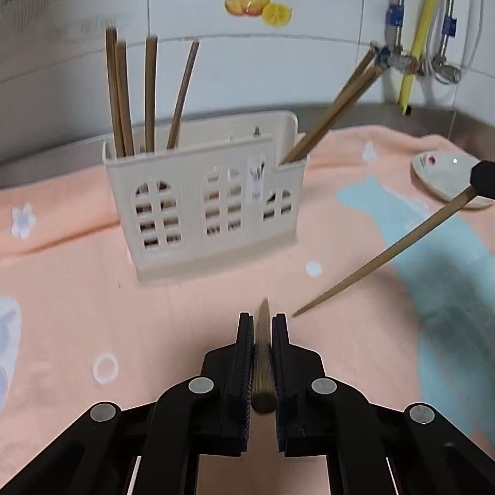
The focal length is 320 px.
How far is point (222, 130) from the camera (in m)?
0.31
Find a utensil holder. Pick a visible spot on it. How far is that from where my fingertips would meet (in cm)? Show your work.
Where the fingertips would meet: at (262, 326), depth ≈ 13.1 cm
Utensil holder: at (209, 204), depth ≈ 28.6 cm
Forward = object depth − fingertip depth = 28.6 − 13.1 = 15.5 cm
Right of the fingertips ≈ -4.8 cm
Down from the fingertips ≈ -7.0 cm
Distance = √(forward² + right² + down²) = √(15.5² + (-4.8)² + (-7.0)²) = 17.7 cm
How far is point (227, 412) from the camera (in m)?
0.07
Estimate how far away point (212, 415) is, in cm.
7.2
